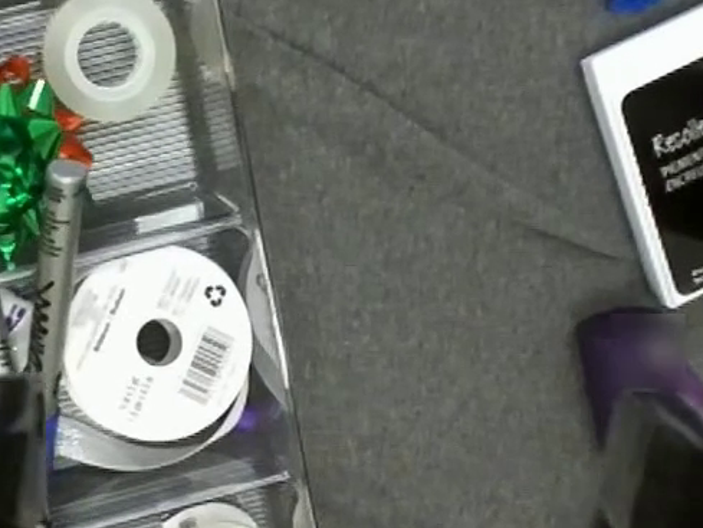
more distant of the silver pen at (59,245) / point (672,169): point (672,169)
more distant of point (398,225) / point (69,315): point (398,225)
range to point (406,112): 48.2 centimetres
